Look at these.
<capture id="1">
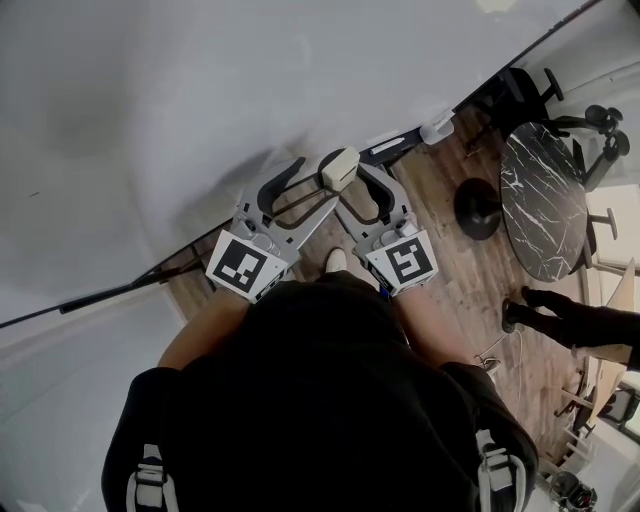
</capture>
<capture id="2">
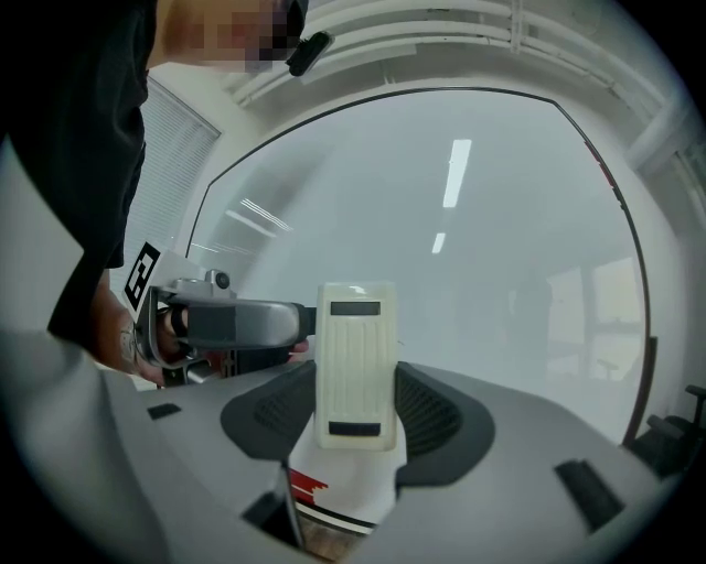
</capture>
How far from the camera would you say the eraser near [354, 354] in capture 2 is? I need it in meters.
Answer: Around 0.096 m.
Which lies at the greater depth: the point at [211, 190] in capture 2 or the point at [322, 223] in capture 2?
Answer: The point at [211, 190] in capture 2.
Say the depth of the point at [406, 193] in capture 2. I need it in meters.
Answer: Around 0.221 m.
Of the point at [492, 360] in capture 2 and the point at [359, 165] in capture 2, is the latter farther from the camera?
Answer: Yes.
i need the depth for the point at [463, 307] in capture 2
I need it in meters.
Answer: Around 0.174 m.
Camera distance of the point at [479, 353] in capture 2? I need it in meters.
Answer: Around 0.158 m.
